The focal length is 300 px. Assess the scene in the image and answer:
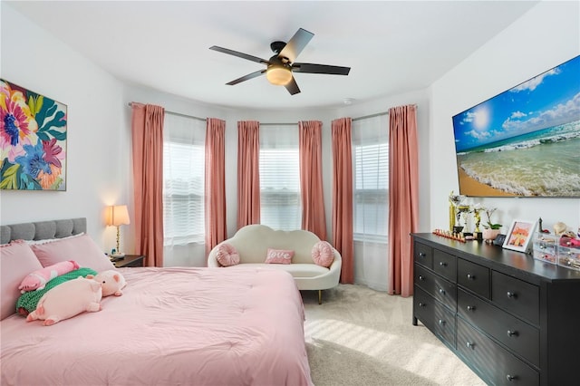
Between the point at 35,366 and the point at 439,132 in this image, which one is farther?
the point at 439,132

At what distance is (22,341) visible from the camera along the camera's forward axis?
4.56 ft

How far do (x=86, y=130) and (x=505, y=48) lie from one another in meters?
4.05

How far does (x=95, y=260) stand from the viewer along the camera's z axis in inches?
94.2

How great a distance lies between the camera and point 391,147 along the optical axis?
4.31 metres

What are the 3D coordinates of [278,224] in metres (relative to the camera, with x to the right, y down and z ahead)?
(-0.19, 0.51, 4.96)

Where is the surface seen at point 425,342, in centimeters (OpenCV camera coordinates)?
(124, 137, 276)

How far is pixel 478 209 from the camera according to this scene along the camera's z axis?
2.76 meters

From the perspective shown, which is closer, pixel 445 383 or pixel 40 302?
pixel 40 302

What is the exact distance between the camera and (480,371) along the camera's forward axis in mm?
2107

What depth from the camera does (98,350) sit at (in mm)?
1319

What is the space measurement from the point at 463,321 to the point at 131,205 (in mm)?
3888

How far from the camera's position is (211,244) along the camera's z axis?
15.2 ft

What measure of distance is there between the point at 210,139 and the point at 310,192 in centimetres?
177

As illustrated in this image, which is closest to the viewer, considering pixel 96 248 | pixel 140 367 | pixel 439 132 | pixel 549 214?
pixel 140 367

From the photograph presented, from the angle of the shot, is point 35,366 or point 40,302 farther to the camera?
point 40,302

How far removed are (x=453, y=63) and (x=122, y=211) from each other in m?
4.02

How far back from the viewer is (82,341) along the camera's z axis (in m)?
1.39

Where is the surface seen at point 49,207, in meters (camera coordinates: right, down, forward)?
(-2.14, 0.12, 2.68)

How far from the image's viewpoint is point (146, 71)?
344 centimetres

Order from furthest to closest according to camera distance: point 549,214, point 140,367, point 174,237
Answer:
point 174,237
point 549,214
point 140,367

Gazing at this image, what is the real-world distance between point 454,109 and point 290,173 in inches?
98.9

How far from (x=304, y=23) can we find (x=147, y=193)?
9.49 feet
